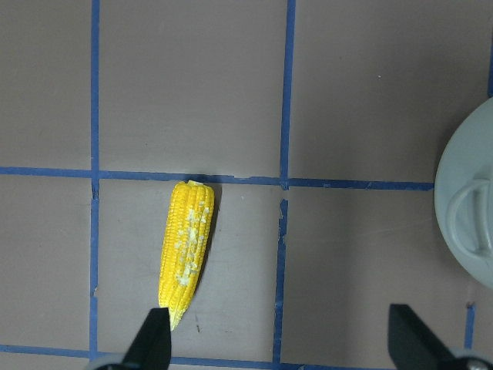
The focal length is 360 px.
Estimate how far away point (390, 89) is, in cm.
42.7
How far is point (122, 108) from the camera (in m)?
0.44
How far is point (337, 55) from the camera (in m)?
0.43
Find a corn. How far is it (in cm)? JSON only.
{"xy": [192, 198], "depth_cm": 40.3}
